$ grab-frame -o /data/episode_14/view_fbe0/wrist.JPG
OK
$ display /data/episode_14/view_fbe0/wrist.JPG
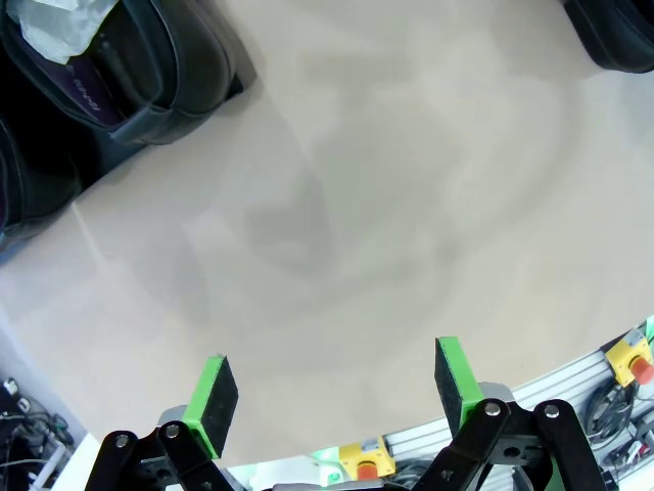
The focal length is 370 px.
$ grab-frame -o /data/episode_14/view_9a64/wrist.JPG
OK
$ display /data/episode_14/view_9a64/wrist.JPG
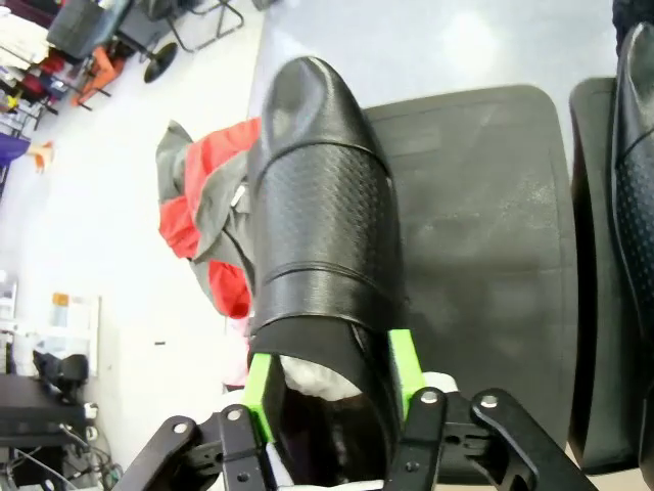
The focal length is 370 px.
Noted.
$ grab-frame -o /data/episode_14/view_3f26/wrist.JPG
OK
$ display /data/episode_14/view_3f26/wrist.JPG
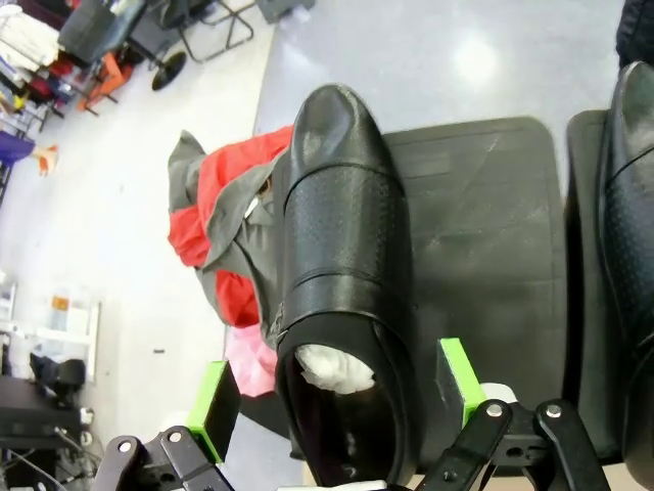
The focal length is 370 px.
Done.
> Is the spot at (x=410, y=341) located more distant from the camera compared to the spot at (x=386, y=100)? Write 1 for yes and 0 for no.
0
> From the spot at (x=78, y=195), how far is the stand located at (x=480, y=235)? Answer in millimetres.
3233 mm
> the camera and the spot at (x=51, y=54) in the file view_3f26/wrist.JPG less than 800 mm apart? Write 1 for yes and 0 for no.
0
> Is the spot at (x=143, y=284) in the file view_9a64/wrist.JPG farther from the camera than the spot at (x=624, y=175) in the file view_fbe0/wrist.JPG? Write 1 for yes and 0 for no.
1
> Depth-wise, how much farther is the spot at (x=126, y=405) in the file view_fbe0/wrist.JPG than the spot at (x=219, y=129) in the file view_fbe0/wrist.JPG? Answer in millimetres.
117 mm
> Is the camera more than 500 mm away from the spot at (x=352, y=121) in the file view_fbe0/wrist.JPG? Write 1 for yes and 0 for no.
0
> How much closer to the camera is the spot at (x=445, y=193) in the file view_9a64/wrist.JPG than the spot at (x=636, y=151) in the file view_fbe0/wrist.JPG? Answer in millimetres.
57 mm
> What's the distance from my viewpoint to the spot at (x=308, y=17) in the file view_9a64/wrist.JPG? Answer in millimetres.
1763 mm
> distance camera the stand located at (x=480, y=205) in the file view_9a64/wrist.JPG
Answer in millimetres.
201 mm
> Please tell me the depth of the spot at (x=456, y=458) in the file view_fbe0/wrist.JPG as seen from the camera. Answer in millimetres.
75 mm
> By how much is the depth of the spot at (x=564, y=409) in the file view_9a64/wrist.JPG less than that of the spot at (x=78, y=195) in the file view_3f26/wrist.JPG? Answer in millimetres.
2389 mm
